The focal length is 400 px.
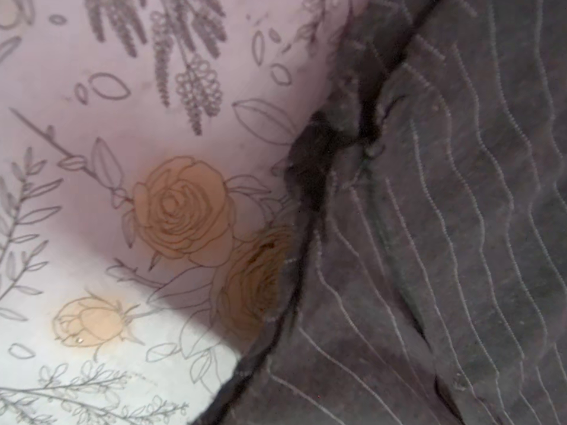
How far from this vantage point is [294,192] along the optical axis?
0.117 metres

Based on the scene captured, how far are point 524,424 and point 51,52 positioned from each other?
0.238 metres

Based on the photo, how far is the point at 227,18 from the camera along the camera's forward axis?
0.296 ft

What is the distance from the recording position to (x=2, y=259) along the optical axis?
84 mm

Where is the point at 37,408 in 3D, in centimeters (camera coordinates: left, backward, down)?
(7.2, -10.3, 5.4)

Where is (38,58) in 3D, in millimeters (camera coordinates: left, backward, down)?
(51, -74, -30)

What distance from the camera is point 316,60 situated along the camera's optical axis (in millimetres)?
105

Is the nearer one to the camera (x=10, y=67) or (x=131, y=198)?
(x=10, y=67)

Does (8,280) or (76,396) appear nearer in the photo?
(8,280)

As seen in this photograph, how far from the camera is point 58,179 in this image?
0.275 ft

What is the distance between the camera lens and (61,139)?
8.1 cm

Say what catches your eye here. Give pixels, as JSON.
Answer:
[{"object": "hem", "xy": [259, 358]}]

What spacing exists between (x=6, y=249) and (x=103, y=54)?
0.049 metres

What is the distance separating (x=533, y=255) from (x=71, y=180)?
14.1cm

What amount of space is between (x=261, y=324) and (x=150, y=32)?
88 millimetres

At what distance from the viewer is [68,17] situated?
0.244 feet

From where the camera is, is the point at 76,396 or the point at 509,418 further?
the point at 509,418

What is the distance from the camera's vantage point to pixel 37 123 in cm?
7.8
